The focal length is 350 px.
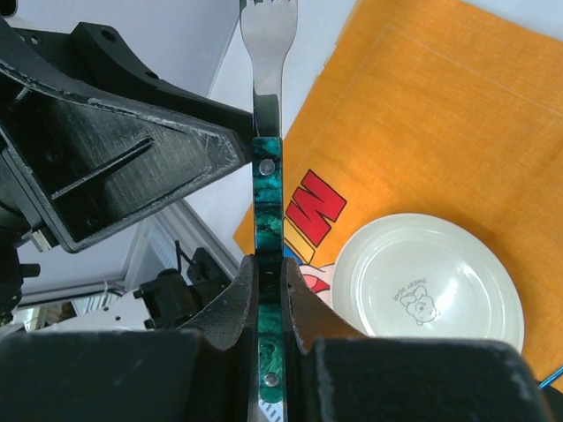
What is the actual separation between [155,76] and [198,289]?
16.67 inches

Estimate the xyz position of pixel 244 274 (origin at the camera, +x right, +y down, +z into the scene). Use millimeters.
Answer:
(-12, 21, 114)

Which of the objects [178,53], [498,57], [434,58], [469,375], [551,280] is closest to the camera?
[469,375]

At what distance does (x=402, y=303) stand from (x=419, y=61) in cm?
26.6

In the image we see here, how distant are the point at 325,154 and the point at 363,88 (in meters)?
0.091

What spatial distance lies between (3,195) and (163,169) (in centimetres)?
10.0

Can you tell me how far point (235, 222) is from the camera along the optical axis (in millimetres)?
576

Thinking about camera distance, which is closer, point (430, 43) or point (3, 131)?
point (3, 131)

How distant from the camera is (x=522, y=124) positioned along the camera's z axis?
31.0cm

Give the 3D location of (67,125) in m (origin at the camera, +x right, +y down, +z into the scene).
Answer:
(-0.087, -0.035, 0.140)

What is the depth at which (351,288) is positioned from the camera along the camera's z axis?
1.375 feet

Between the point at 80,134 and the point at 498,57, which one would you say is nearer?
the point at 80,134

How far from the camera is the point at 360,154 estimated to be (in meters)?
0.418

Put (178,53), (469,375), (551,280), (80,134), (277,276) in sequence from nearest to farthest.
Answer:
(469,375) → (277,276) → (80,134) → (551,280) → (178,53)

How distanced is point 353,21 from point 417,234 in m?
0.269

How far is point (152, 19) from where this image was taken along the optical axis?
1.790ft

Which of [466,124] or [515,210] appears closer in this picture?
[515,210]

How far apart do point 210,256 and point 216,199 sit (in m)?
0.101

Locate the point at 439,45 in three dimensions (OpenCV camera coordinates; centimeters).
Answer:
(16.4, -17.2, 35.7)

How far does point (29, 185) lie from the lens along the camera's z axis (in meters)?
0.141

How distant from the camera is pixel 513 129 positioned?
315 millimetres

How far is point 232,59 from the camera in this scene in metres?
0.573

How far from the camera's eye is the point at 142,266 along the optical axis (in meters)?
0.784
